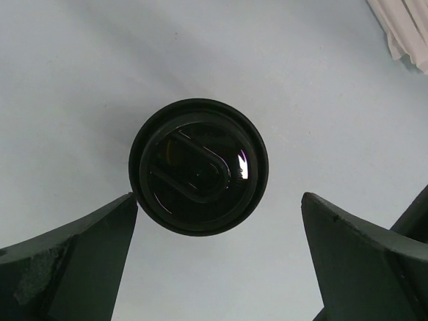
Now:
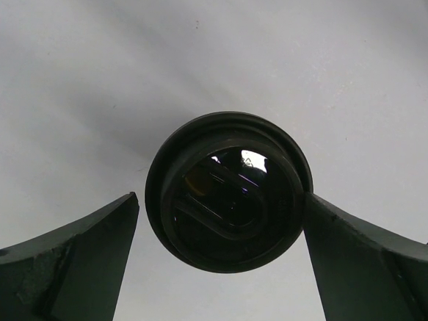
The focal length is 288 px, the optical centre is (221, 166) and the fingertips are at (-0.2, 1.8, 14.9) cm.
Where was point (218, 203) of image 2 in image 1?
[186, 171]
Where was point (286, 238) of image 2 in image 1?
[244, 200]
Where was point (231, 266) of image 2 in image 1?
[199, 225]
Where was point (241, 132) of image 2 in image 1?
[207, 113]
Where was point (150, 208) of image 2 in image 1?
[131, 175]
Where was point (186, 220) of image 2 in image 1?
[160, 183]
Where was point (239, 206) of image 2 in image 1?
[205, 174]
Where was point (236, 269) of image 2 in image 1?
[203, 228]
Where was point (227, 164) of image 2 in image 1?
[195, 138]
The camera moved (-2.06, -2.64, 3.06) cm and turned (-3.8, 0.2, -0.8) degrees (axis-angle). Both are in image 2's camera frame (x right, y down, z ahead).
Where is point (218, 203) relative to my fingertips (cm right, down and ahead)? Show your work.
Match in image 1: (186, 171)
Lens distortion: small
Corrected for the turn = (186, 171) rotated by (3.8, -0.2, 0.8) degrees = (185, 151)
Disparity in y = 151 - 203 = -52 px
Pixels from centre = 151 - 166 = -15 px
Depth = (focal length * move down - pixels from centre * move ahead) / disparity = (288 * (-2.64) - (-15) * 3.06) / (-52) = (-760.32 - (-45.9)) / (-52) = -714.42 / (-52) = 13.7 cm
Right of the camera = (x - centre x) * depth / focal length = (218 - 221) * 13.7 / 288 = -0.1 cm
Down from the camera = (y - centre y) * depth / focal length = (203 - 166) * 13.7 / 288 = 1.8 cm
From the fingertips = (right, down, depth) - fingertips = (-0.1, 1.8, 13.7) - (-0.2, 1.8, 14.9) = (0.1, 0.0, -1.2) cm
Between the fingers? yes
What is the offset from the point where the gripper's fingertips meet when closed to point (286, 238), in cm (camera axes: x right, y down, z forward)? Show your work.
Match in image 1: (244, 200)
Lens distortion: small
Corrected for the turn = (244, 200) rotated by (3.8, -0.2, 0.8) degrees = (243, 181)
Disparity in y = 181 - 238 = -57 px
Pixels from centre = 181 - 166 = 15 px
Depth = (focal length * move down - pixels from centre * move ahead) / disparity = (288 * (-2.64) - 15 * 3.06) / (-57) = (-760.32 - 45.9) / (-57) = -806.22 / (-57) = 14.1 cm
Right of the camera = (x - centre x) * depth / focal length = (286 - 221) * 14.1 / 288 = 3.2 cm
Down from the camera = (y - centre y) * depth / focal length = (238 - 166) * 14.1 / 288 = 3.5 cm
From the fingertips = (right, down, depth) - fingertips = (3.2, 3.5, 14.1) - (-0.2, 1.8, 14.9) = (3.4, 1.7, -0.8) cm
Between the fingers? maybe
